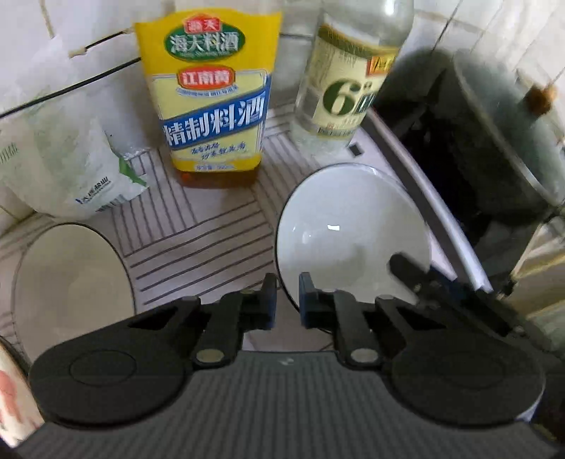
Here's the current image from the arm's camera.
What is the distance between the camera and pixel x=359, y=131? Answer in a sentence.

From the lens, pixel x=359, y=131 is about 27.9 centimeters away.

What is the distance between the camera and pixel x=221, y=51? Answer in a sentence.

From the lens, pixel x=221, y=51 is about 10.1 centimeters away.

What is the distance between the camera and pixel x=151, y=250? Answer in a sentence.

From the lens, pixel x=151, y=250 is about 19.4 centimeters away.

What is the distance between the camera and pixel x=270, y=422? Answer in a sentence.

From the lens, pixel x=270, y=422 is about 4.0 centimeters away.

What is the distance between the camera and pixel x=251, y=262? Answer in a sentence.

From the lens, pixel x=251, y=262 is about 20.5 centimeters away.

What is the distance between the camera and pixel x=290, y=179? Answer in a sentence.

From the lens, pixel x=290, y=179 is about 23.9 centimeters away.

